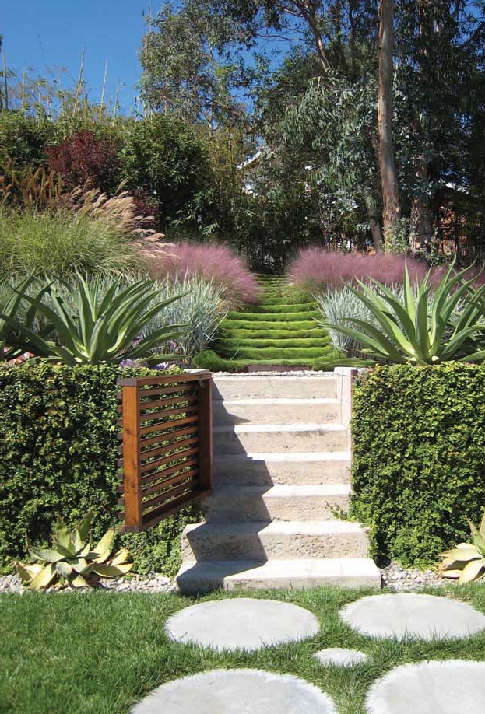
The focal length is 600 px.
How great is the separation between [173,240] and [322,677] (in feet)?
37.7

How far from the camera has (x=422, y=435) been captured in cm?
413

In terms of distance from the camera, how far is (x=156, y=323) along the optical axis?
6744 mm

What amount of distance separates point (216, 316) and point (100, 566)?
170 inches

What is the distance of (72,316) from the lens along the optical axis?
5.59 meters

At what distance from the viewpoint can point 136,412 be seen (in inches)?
139

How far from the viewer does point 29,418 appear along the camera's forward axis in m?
4.07

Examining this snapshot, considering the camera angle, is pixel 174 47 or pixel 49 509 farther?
pixel 174 47

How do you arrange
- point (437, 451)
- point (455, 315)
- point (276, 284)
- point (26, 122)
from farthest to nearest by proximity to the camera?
point (26, 122) → point (276, 284) → point (455, 315) → point (437, 451)

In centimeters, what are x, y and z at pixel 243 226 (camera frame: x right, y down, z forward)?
(2, -351, 1600)

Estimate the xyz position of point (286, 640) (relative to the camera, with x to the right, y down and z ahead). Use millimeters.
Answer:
(217, 1411, 2981)

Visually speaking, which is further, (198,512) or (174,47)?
(174,47)

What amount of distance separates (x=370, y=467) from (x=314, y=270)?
6265 millimetres

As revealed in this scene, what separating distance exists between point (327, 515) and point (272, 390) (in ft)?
5.31

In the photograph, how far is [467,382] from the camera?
163 inches

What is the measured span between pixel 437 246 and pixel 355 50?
6842 mm

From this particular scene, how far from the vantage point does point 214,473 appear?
4.77 metres

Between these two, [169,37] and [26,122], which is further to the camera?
[169,37]

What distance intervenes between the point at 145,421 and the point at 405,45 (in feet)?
44.4

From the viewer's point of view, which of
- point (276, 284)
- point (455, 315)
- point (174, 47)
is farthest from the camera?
point (174, 47)

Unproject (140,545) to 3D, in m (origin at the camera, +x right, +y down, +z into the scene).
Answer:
(-0.70, 1.30, 4.13)

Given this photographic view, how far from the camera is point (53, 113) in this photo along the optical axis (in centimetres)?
1602

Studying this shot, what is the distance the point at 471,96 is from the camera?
13.5 m
